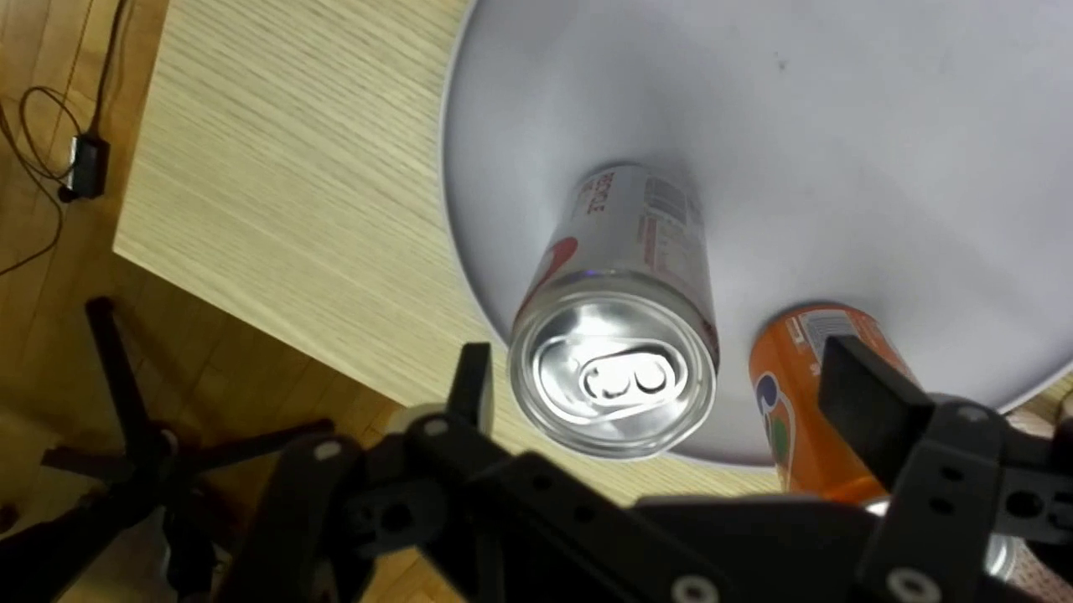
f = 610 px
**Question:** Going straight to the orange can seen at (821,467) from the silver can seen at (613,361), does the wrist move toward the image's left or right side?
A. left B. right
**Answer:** B

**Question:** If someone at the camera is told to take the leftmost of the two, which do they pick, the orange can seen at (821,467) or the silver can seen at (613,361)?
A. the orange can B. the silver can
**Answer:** B

